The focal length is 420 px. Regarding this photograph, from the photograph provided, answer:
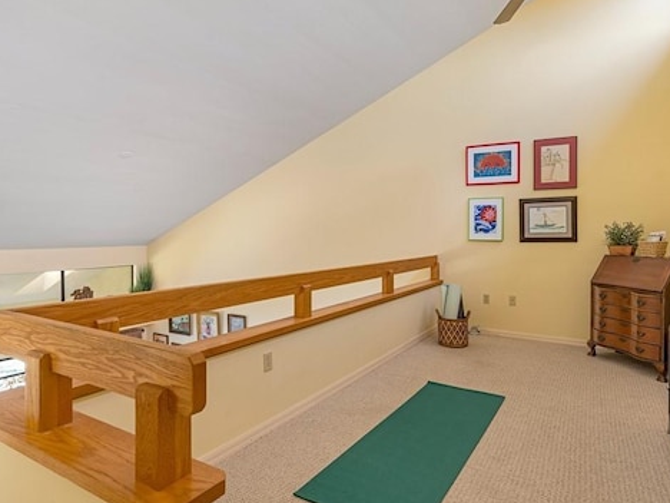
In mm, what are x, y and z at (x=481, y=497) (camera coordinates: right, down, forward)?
(660, 1102, 1800)

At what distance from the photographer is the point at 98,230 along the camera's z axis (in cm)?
636

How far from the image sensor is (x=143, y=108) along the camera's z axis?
160 inches

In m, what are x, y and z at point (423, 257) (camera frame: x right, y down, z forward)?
(1.06, 0.07, 4.87)

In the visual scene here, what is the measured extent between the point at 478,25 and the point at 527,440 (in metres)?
4.14

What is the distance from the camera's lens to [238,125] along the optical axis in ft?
16.2

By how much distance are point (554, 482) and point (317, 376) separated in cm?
159

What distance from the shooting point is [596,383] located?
3.05 m

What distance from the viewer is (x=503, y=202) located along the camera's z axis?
4.44 m

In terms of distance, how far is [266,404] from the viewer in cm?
252

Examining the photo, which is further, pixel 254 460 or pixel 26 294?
pixel 26 294

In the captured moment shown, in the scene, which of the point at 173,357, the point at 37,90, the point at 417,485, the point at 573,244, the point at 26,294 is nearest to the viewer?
the point at 173,357

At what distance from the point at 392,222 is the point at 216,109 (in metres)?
2.37

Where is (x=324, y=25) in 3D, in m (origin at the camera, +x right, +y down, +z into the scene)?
(-0.08, -2.01, 3.77)

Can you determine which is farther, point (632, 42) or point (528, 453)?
point (632, 42)

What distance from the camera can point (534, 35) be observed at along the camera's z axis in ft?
14.0

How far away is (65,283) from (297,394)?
5.85 metres

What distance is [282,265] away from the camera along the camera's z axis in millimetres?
6192

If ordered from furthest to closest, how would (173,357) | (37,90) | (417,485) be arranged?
(37,90) > (417,485) > (173,357)

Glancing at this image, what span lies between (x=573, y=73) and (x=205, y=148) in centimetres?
416

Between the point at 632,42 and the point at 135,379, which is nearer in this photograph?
the point at 135,379

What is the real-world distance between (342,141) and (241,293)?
142 inches

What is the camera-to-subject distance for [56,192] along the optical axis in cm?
500
